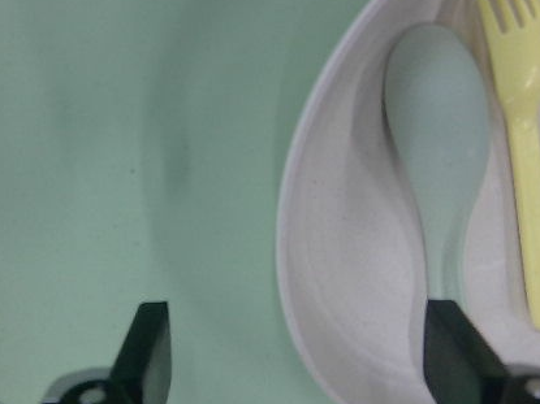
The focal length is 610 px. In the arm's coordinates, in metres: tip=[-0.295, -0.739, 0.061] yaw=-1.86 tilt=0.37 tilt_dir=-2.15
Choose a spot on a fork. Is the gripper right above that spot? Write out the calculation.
Fork: pixel (519, 33)
Where the gripper would land: (238, 259)
Error right in the picture ~ 0.087 m
Error up in the picture ~ 0.071 m
Picture right, in the arm's axes = (cos(yaw), sin(yaw)) = (cos(-1.86), sin(-1.86)) = (-0.285, -0.958)
Picture up, in the arm's axes = (-sin(yaw), cos(yaw)) = (0.958, -0.285)
Move = error right * picture right + error up * picture up = 0.087 * (-0.285, -0.958) + 0.071 * (0.958, -0.285) = (0.043, -0.104) m
Goal = tip + move = (-0.295, -0.739) + (0.043, -0.104) = (-0.252, -0.843) m
Distance to move = sqrt(0.043**2 + (-0.104)**2) = 0.113 m
Lined up (within 0.02 m)? 0.113 >= 0.02, so no
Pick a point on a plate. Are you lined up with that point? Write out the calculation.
Plate: pixel (351, 278)
Where the gripper would land: (238, 259)
Error right in the picture ~ 0.042 m
Error up in the picture ~ -0.015 m
Picture right, in the arm's axes = (cos(yaw), sin(yaw)) = (cos(-1.86), sin(-1.86)) = (-0.285, -0.958)
Picture up, in the arm's axes = (-sin(yaw), cos(yaw)) = (0.958, -0.285)
Move = error right * picture right + error up * picture up = 0.042 * (-0.285, -0.958) + (-0.015) * (0.958, -0.285) = (-0.026, -0.036) m
Goal = tip + move = (-0.295, -0.739) + (-0.026, -0.036) = (-0.321, -0.775) m
Distance to move = sqrt((-0.026)**2 + (-0.036)**2) = 0.044 m
Lined up (within 0.02 m)? 0.044 >= 0.02, so no
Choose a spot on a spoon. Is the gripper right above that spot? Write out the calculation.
Spoon: pixel (435, 94)
Where the gripper would land: (238, 259)
Error right in the picture ~ 0.060 m
Error up in the picture ~ 0.054 m
Picture right, in the arm's axes = (cos(yaw), sin(yaw)) = (cos(-1.86), sin(-1.86)) = (-0.285, -0.958)
Picture up, in the arm's axes = (-sin(yaw), cos(yaw)) = (0.958, -0.285)
Move = error right * picture right + error up * picture up = 0.060 * (-0.285, -0.958) + 0.054 * (0.958, -0.285) = (0.035, -0.073) m
Goal = tip + move = (-0.295, -0.739) + (0.035, -0.073) = (-0.260, -0.812) m
Distance to move = sqrt(0.035**2 + (-0.073)**2) = 0.081 m
Lined up (within 0.02 m)? 0.081 >= 0.02, so no
